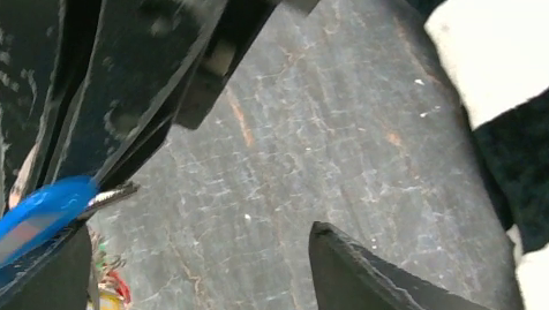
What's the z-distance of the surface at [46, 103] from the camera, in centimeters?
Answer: 11.5 cm.
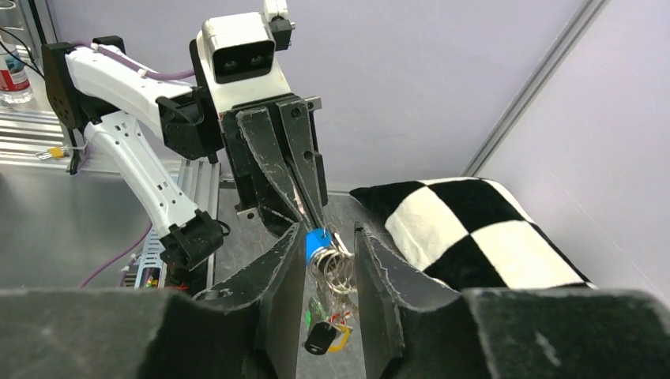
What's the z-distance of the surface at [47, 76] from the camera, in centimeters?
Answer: 45.1 cm.
